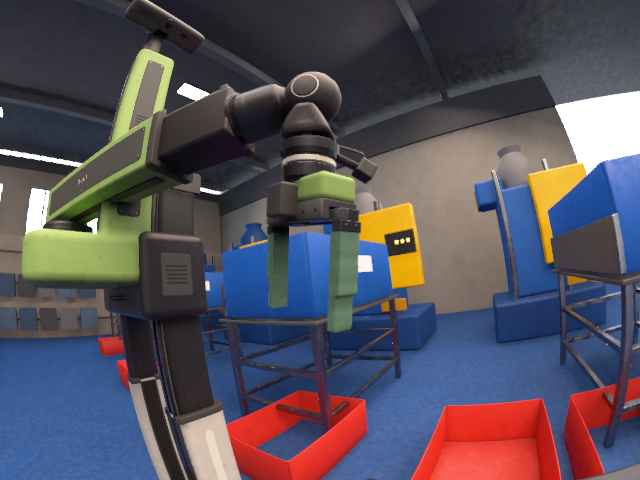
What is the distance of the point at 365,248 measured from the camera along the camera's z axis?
94.55 inches

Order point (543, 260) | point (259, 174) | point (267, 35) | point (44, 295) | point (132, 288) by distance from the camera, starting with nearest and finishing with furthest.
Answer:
1. point (132, 288)
2. point (543, 260)
3. point (267, 35)
4. point (44, 295)
5. point (259, 174)

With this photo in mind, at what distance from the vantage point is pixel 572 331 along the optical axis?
228.4 centimetres

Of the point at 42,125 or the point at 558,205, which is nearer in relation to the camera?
the point at 558,205

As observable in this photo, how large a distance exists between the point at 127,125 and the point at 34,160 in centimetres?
1047.9

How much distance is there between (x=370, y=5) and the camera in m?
3.654

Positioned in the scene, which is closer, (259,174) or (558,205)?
(558,205)

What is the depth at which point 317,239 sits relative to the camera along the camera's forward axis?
1.801m

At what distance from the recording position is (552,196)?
264.7 centimetres

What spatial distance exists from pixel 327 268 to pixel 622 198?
1.831 metres

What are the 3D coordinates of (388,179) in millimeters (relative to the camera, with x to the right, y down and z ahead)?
(1913, -1690, 7264)

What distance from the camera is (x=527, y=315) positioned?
268.5 cm

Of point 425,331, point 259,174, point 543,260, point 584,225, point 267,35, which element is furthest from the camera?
point 259,174

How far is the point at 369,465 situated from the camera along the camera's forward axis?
1.214 metres

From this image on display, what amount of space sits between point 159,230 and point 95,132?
28.713ft

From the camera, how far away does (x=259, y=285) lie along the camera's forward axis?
1.923 meters

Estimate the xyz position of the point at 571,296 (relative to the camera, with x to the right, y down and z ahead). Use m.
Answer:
(3.212, 0.721, 2.339)

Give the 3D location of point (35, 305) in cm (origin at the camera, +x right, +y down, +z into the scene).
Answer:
(-831.0, 191.3, 456.4)

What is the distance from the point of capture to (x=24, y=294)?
416.5 centimetres

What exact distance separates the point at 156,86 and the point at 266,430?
2.115 meters

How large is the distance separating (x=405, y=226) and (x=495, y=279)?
3.494 metres

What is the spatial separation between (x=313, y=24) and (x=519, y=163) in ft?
14.554

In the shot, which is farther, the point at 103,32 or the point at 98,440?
the point at 103,32
